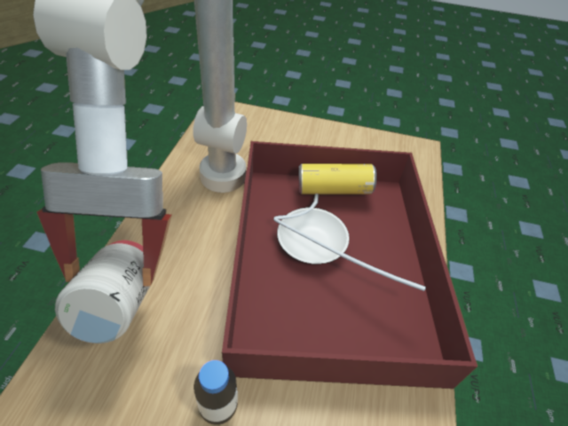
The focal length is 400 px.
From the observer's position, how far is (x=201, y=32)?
0.55 meters

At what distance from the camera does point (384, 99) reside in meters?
2.75

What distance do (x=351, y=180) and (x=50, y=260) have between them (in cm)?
150.5

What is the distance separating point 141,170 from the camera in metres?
0.44

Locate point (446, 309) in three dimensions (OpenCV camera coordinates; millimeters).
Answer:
(223, 132, 543)

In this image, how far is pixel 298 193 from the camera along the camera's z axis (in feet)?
2.45

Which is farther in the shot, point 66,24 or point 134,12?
point 134,12

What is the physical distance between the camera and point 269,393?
502 mm

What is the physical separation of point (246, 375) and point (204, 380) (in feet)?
0.34

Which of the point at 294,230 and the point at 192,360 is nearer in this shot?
the point at 192,360

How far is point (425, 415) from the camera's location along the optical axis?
1.630 feet

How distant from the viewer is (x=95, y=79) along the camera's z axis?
1.227 feet

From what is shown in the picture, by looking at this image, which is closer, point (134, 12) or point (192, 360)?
point (134, 12)

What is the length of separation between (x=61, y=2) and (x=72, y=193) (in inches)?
7.04

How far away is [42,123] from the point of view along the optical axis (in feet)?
7.57

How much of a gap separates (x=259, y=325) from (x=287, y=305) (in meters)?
0.05

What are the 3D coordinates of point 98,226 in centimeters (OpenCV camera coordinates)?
(-85.1, 6.3, 182.0)
